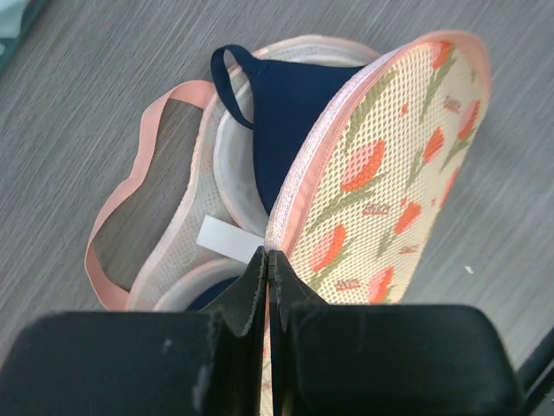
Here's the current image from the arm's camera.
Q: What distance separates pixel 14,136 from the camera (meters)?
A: 0.255 m
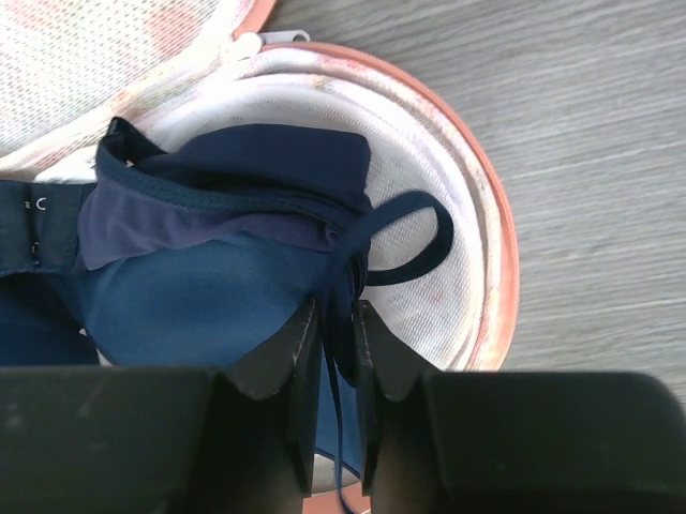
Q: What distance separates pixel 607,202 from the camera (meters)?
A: 0.166 m
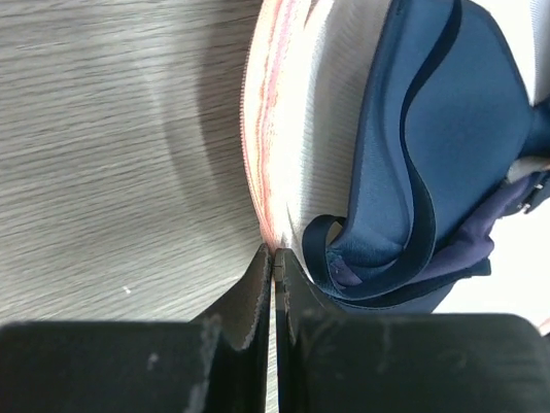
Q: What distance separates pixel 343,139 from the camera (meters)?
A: 0.176 m
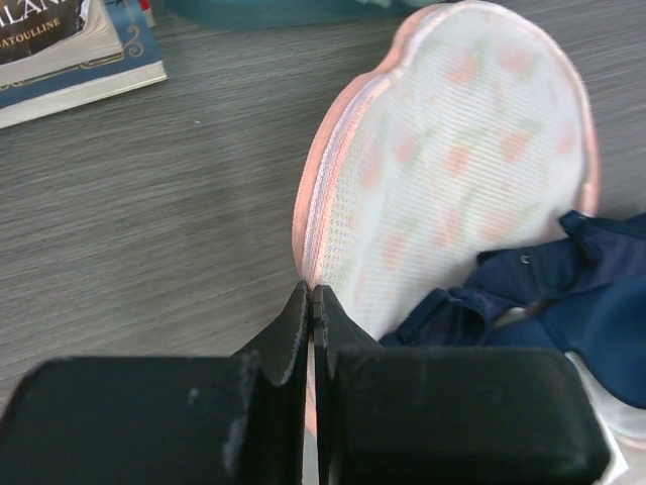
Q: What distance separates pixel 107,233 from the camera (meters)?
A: 0.226 m
